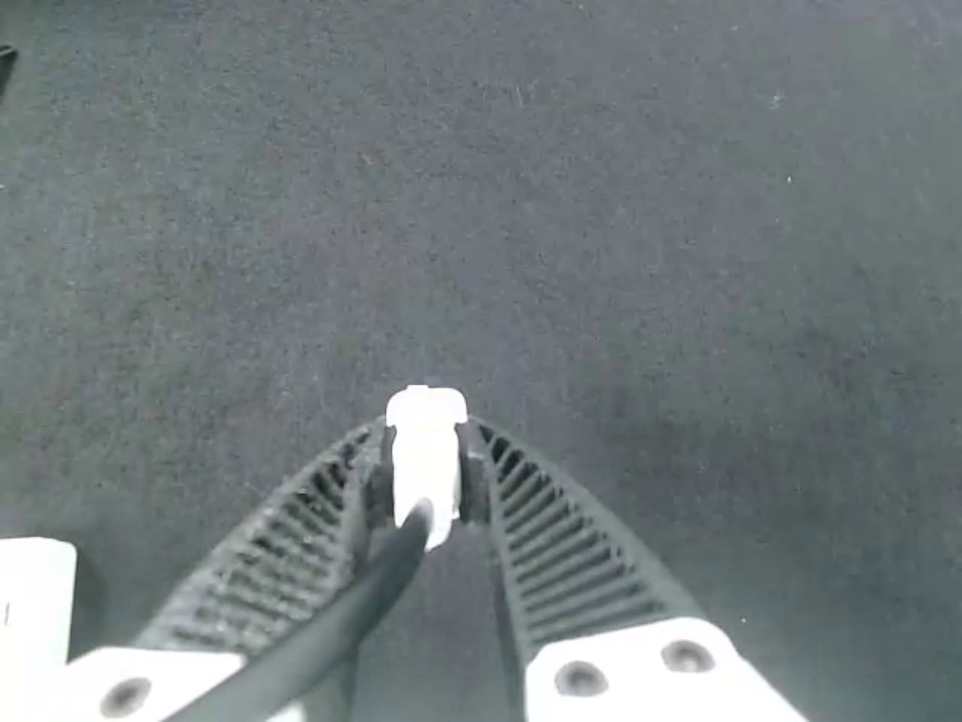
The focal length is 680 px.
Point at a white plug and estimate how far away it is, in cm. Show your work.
Pixel: (427, 430)
Endpoints: (394, 467), (457, 467)
Size in the image = 457 - 394 = 63 px
Actual size ≈ 1.1 cm
Depth = focal length · actual size / size in the image = 680 · 1.1 / 63 = 11.9 cm
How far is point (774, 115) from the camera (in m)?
0.26
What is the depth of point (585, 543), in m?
0.10
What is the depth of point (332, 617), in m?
0.08
